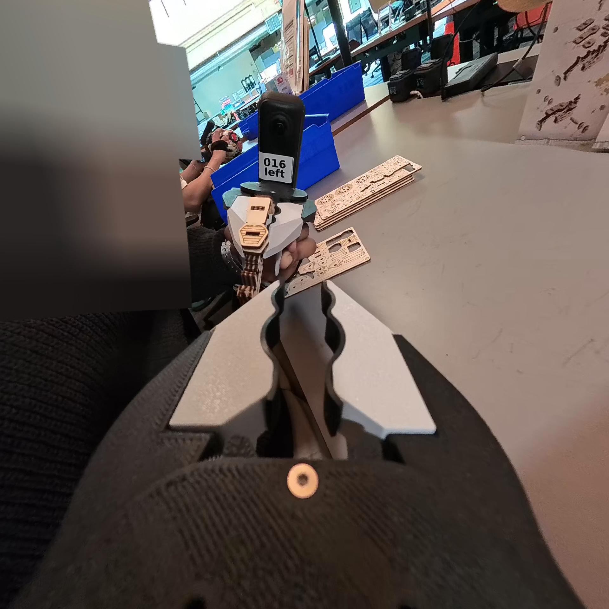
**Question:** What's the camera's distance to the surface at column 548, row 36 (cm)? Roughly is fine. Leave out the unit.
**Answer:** 27

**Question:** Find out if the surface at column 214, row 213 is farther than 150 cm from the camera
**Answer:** no

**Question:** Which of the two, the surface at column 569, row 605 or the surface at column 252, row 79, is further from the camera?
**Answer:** surface at column 252, row 79

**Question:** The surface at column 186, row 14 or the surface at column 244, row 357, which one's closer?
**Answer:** surface at column 244, row 357

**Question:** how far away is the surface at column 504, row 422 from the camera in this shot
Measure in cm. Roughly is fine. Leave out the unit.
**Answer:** 15

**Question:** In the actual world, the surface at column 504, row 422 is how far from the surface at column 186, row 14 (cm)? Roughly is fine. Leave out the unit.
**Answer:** 669

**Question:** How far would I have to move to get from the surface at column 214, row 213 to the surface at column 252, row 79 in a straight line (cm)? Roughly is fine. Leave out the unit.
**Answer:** 516

